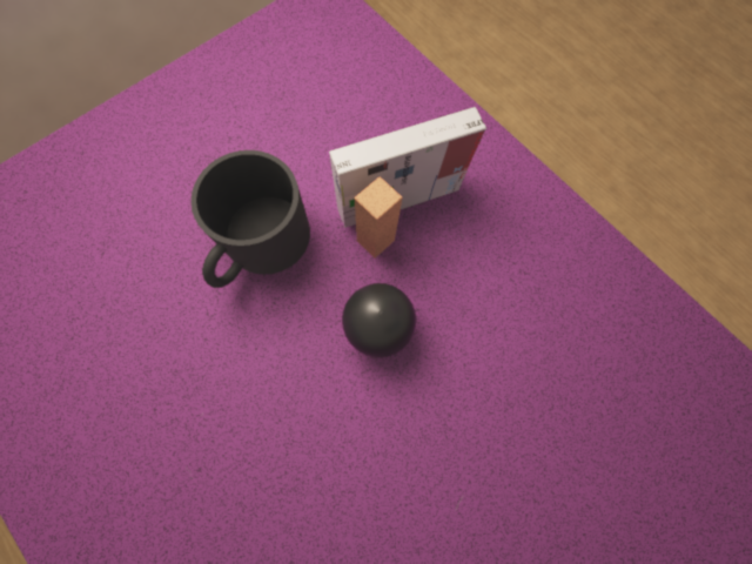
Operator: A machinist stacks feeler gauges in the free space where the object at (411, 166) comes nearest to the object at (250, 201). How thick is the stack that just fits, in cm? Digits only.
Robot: 3.1
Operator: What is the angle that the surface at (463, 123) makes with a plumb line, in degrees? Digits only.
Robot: 90
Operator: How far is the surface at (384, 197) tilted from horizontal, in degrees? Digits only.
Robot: 0
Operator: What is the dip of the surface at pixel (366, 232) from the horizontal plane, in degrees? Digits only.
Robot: 90
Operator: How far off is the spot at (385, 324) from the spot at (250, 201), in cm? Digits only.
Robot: 19.8
